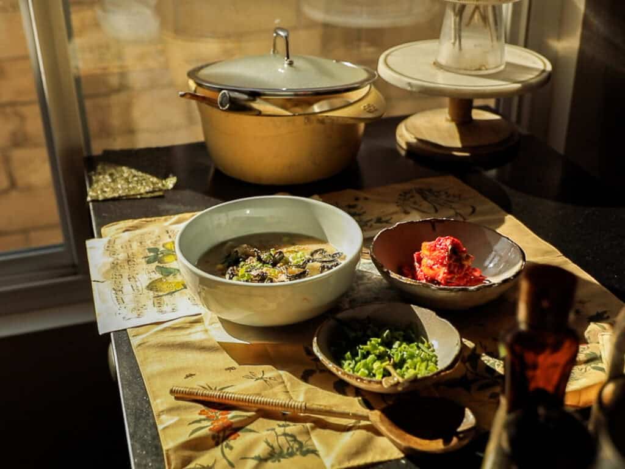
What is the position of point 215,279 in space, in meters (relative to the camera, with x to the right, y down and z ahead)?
(-0.11, 0.05, 0.82)

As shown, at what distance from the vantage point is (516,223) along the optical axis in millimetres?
1137

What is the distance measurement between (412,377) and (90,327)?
0.95m

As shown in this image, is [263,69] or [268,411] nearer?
[268,411]

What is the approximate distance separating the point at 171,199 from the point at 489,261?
0.54 m

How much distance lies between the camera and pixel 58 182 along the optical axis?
1418 millimetres

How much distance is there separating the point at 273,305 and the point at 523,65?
742 mm

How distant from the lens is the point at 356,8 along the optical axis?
1445 millimetres

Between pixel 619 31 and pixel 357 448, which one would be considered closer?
pixel 357 448

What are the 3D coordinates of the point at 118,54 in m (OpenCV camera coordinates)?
(-0.36, -0.33, 1.37)

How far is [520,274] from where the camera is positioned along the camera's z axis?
89 cm

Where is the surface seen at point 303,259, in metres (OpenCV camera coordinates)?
(-0.01, 0.03, 0.94)

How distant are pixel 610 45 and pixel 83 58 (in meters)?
0.97

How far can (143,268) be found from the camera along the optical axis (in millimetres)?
1027

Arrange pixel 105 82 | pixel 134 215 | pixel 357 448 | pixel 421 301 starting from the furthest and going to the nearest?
pixel 105 82 → pixel 134 215 → pixel 421 301 → pixel 357 448

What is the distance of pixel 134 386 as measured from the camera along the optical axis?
81cm

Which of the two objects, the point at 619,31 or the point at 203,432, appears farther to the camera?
the point at 619,31

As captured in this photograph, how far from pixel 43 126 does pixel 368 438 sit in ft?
3.10

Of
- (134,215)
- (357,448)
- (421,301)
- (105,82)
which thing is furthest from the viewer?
(105,82)

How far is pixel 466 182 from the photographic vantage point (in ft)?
4.19

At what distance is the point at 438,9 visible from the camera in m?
1.50

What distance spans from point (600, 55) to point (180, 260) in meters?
0.95

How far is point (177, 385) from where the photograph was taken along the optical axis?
803 mm
